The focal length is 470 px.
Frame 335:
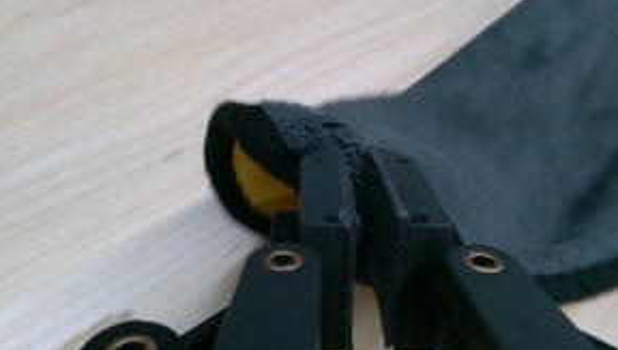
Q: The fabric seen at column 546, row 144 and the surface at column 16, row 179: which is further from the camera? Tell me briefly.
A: The fabric seen at column 546, row 144, I'd say.
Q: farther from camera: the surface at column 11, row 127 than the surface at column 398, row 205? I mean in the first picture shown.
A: yes
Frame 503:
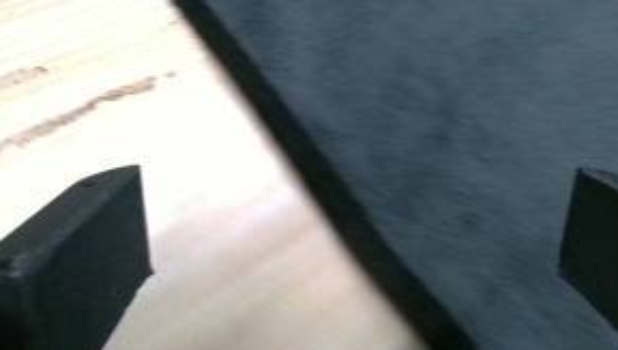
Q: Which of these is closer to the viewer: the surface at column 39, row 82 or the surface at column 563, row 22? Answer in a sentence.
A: The surface at column 39, row 82 is closer to the camera.
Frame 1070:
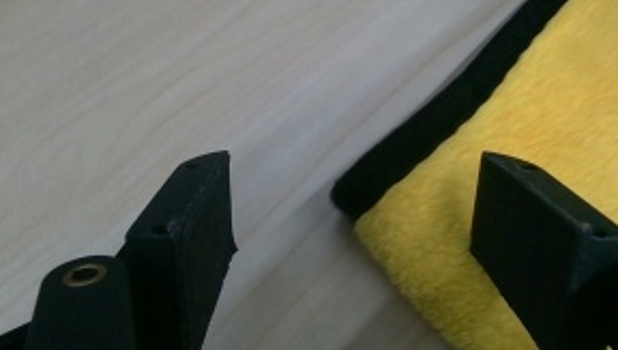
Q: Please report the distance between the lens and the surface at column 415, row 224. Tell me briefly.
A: 0.106m.
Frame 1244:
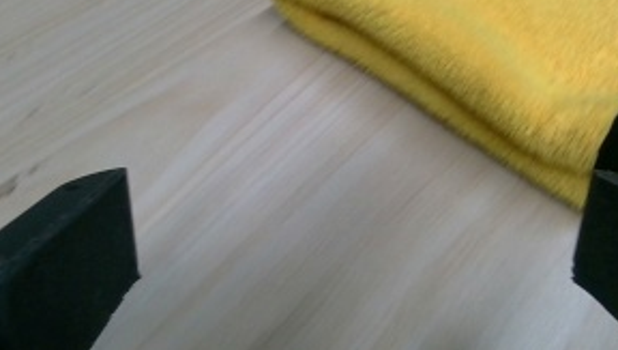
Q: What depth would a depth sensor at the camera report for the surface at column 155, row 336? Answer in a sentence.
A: I'd say 0.130m.
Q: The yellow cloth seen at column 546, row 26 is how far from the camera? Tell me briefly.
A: Somewhere near 0.176m.
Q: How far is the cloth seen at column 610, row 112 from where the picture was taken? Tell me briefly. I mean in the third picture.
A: Depth: 0.126m.
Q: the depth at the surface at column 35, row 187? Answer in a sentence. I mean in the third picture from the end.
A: I'd estimate 0.137m.
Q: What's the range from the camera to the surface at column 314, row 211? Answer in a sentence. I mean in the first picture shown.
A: It's about 0.081m away.
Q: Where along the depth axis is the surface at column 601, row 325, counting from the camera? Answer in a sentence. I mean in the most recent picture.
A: That's 0.130m.
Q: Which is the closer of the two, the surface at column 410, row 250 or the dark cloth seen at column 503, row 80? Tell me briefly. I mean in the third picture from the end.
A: Should be the surface at column 410, row 250.
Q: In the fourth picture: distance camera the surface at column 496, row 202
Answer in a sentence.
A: The surface at column 496, row 202 sits about 0.148m away.
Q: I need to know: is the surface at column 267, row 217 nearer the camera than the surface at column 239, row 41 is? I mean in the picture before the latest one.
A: yes
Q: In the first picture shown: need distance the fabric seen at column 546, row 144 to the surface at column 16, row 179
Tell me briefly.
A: About 0.259m.
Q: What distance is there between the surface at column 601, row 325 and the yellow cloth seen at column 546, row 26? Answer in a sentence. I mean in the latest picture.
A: It comes to 0.110m.
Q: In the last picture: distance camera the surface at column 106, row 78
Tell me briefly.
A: 0.176m.
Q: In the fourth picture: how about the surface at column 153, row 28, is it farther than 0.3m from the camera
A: no
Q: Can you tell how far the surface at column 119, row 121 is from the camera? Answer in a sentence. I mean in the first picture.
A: It's 0.232m away.
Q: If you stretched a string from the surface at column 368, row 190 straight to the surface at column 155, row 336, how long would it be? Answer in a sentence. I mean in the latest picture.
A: They're about 0.076m apart.
